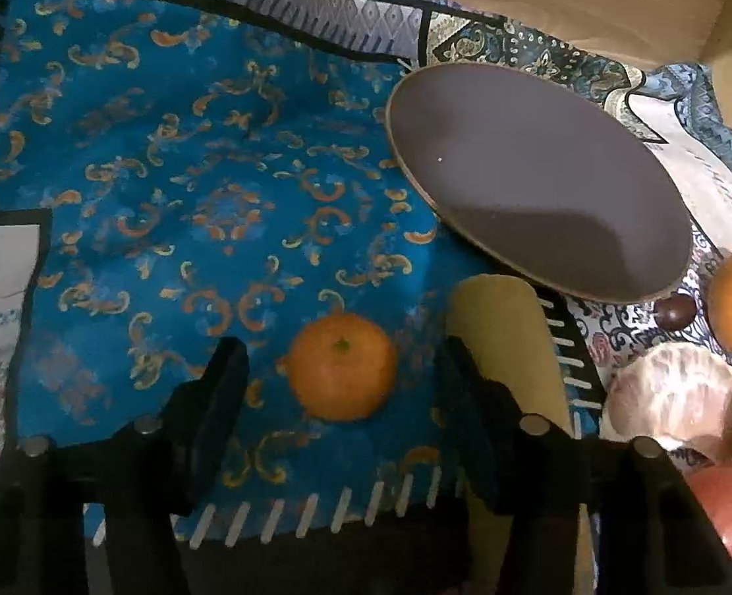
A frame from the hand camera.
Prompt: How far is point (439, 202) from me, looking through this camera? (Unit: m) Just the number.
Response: 0.161

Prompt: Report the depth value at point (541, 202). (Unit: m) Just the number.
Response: 0.193

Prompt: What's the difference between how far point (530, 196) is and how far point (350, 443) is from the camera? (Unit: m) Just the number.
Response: 0.070

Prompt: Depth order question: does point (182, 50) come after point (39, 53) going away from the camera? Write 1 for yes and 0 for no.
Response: 1

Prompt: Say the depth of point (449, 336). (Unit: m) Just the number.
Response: 0.123

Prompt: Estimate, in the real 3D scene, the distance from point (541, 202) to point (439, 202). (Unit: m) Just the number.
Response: 0.070

